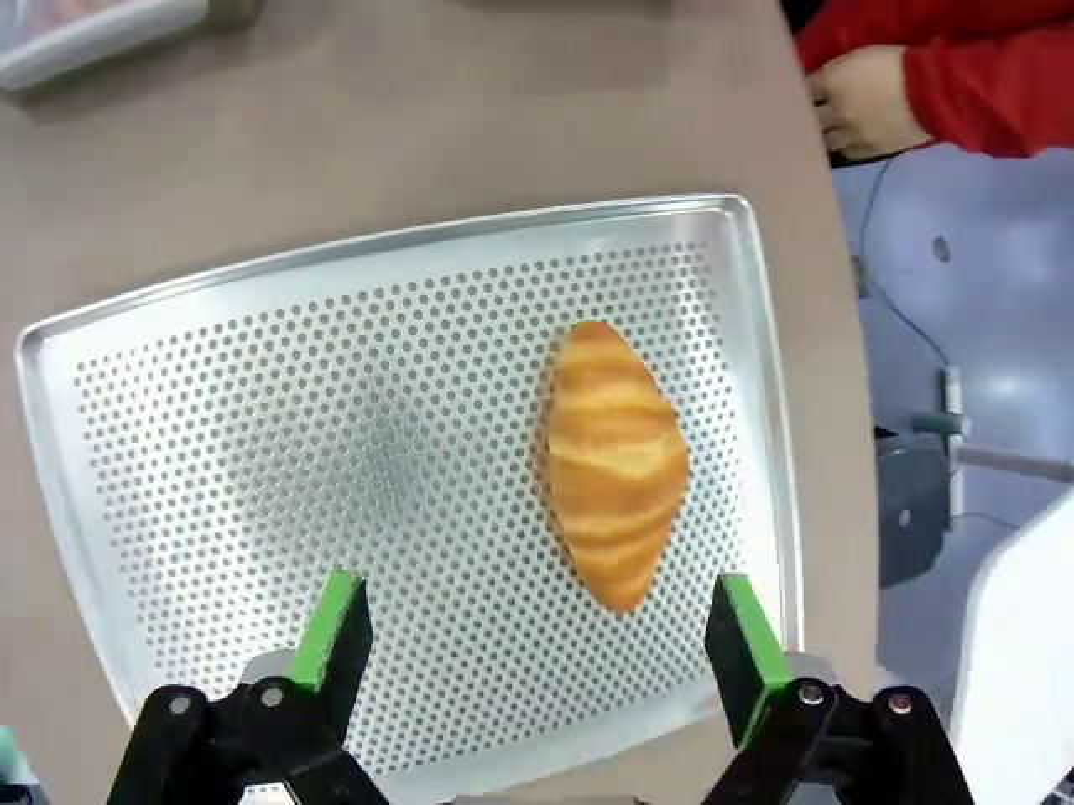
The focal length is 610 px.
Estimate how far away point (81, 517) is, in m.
0.246
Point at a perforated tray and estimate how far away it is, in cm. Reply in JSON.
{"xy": [255, 426], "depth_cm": 27.0}
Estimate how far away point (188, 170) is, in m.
0.252
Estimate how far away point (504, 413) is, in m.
0.301
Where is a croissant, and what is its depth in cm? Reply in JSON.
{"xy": [616, 468], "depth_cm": 26.8}
